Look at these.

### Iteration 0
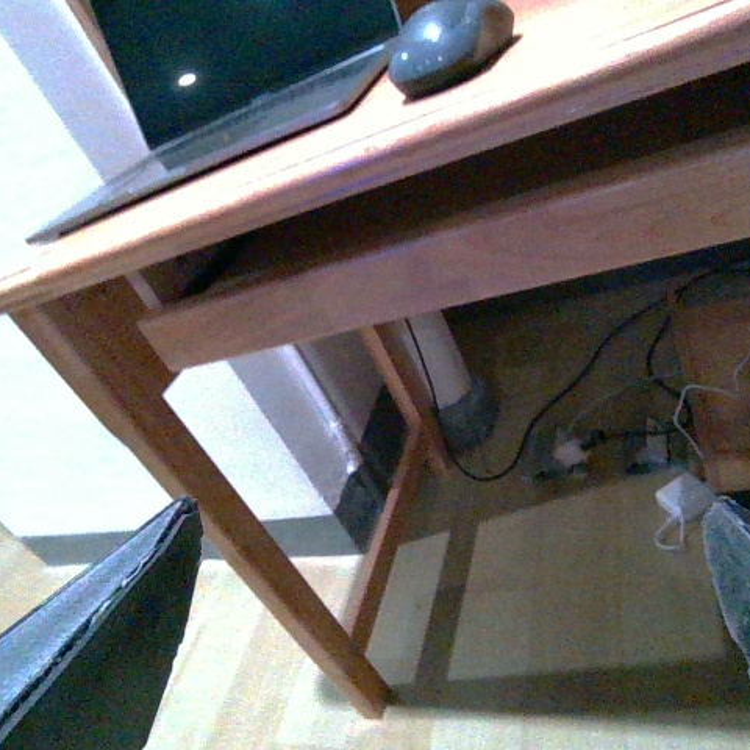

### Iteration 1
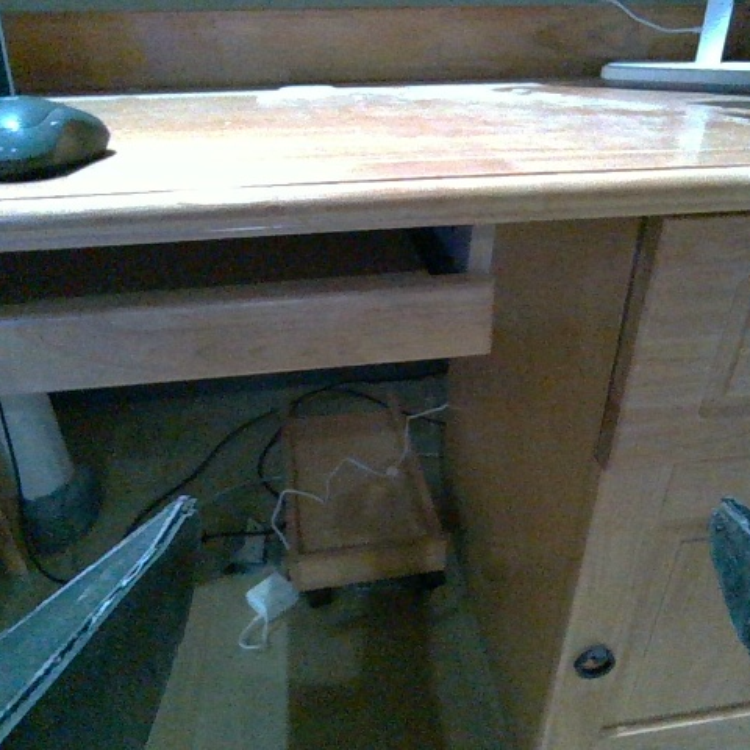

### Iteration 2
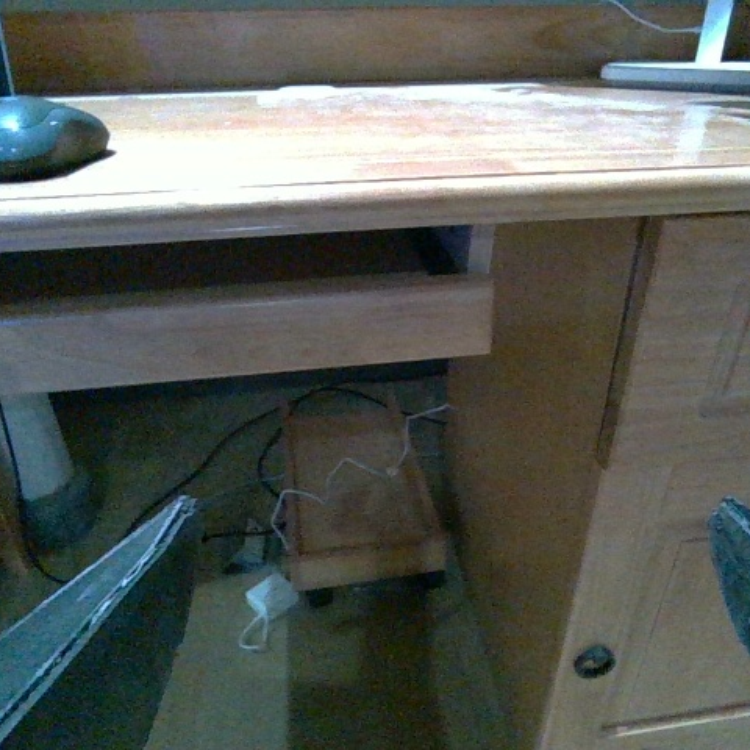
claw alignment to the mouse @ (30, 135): Left by 20.3 cm; up by 2.0 cm
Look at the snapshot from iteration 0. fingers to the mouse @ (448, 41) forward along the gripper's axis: 28.8 cm
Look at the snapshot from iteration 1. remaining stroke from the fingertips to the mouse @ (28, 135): 26.8 cm
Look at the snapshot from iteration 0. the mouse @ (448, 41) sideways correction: Right by 1.7 cm
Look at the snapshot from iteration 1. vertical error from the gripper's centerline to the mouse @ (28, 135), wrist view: Up by 2.0 cm
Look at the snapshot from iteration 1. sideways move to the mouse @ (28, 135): Left by 20.3 cm
